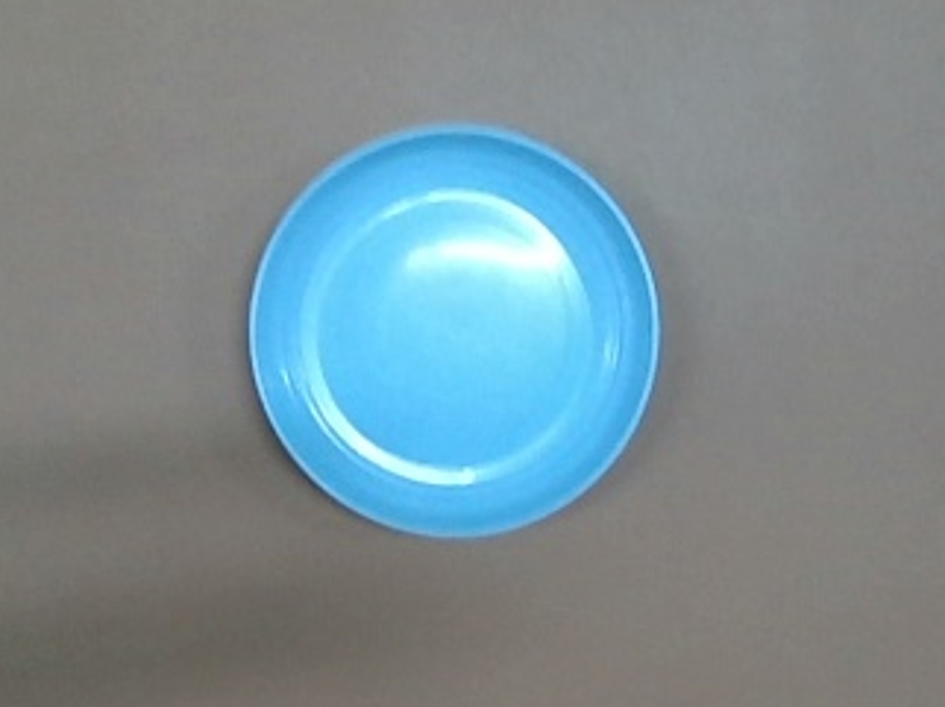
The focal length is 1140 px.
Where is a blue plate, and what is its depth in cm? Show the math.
Location: (456, 309)
Edge pixels: (311, 187), (601, 478)
Size in the image = sqrt((601 - 311)^2 + (478 - 187)^2) = 411 px
Physical size: about 19.8 cm
Depth = focal length * physical size / size in the image = 1140 * 19.8 / 411 = 54.9 cm
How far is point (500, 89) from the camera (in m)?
0.557
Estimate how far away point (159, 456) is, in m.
0.574
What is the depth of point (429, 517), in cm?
56.2
